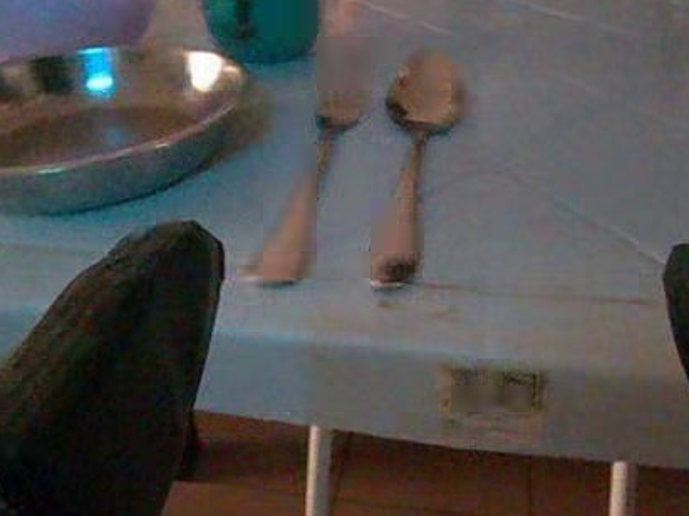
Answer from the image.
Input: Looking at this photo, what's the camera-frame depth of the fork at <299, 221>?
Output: 257 mm
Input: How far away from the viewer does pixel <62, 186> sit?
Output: 256 mm
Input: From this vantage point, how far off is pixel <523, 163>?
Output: 294 mm
